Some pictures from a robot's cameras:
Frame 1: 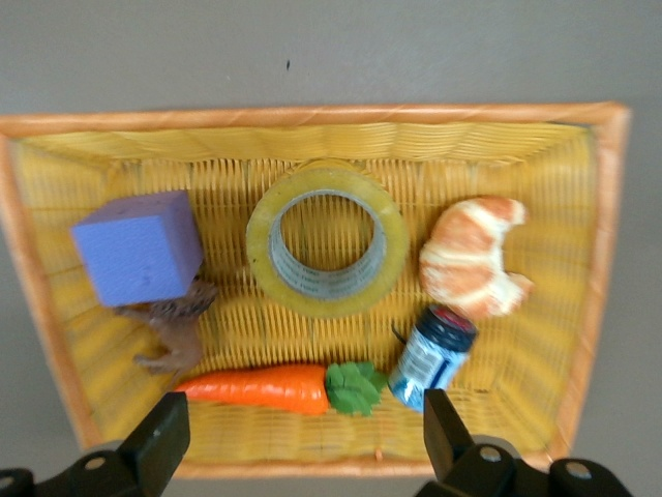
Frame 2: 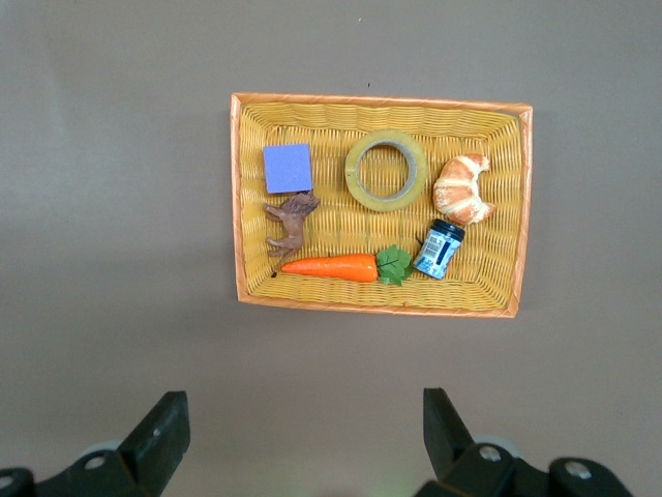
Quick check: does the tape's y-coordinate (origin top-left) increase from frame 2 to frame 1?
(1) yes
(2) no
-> 1
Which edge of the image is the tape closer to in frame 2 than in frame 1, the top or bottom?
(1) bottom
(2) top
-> 2
